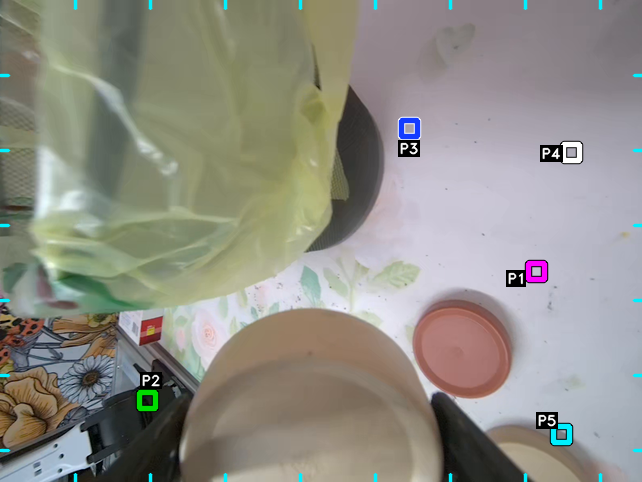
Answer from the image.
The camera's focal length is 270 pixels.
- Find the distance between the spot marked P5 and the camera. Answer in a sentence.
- From where the picture was taken, the spot marked P5 is about 9.2 in away.
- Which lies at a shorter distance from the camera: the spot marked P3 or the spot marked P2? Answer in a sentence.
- Of the spot marked P3 and the spot marked P2, the lower depth value goes to the spot marked P3.
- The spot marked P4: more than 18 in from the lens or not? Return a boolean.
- false
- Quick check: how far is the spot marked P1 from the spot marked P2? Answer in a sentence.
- Going straight from the spot marked P1 to the spot marked P2 covers 23.7 in.
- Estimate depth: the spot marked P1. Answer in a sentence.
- In camera coordinates, the spot marked P1 has a depth of 9.5 in.
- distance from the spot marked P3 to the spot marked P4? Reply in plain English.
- Straight-line distance, the spot marked P3 to the spot marked P4: 5.4 in.
